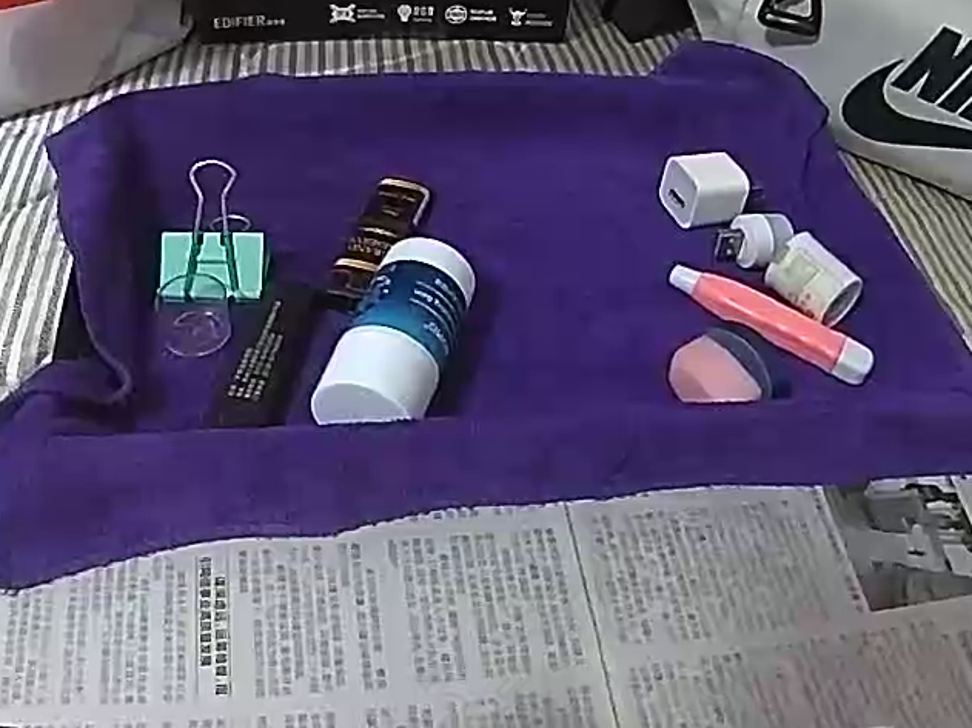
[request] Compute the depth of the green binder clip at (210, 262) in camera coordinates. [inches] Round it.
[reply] Maybe 14 in.
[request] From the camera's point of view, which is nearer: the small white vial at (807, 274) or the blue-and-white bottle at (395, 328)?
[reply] The blue-and-white bottle is in front.
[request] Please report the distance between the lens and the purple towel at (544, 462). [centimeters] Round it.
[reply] Somewhere near 30 cm.
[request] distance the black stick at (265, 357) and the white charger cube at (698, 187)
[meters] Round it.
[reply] 0.20 m
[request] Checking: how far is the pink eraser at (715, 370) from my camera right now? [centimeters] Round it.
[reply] The pink eraser at (715, 370) sits about 33 cm away.
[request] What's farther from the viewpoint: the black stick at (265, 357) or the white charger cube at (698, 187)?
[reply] The white charger cube is the farther one.
